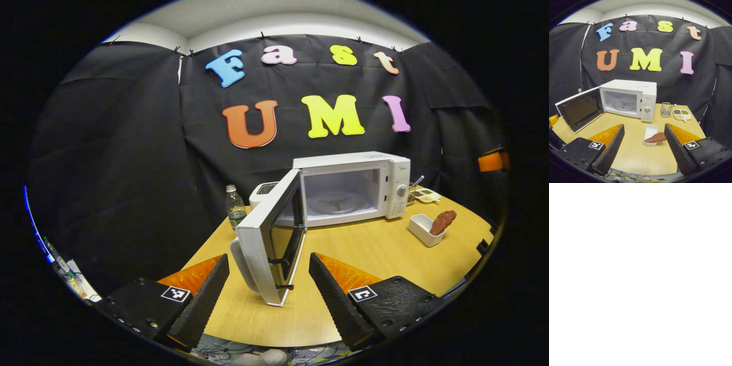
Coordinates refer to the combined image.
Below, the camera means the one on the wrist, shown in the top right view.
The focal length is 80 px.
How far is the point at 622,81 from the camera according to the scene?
0.73 metres

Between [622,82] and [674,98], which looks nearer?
[622,82]

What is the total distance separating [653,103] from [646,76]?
50.7 centimetres

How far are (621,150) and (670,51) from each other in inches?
42.33

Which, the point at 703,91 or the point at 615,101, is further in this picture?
the point at 703,91

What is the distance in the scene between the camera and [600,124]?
474 millimetres

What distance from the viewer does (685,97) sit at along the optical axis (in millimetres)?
889

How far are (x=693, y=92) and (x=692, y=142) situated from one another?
3.238ft

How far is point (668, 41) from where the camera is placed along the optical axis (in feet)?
2.46

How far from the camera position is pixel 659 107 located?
0.75 meters

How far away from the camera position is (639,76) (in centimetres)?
92.3

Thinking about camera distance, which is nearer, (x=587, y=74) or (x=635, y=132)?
(x=635, y=132)

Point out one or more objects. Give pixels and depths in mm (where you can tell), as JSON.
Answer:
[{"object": "microwave", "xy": [629, 100]}, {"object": "white dish", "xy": [650, 131], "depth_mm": 435}, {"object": "wooden table", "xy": [635, 152], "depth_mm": 291}]

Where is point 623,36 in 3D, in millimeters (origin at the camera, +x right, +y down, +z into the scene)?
(-220, -793, 791)

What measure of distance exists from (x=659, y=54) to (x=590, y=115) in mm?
946

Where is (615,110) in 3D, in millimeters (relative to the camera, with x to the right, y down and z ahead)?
(-199, 169, 617)

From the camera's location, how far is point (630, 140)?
37.5cm

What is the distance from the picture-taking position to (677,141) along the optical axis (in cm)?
7.4
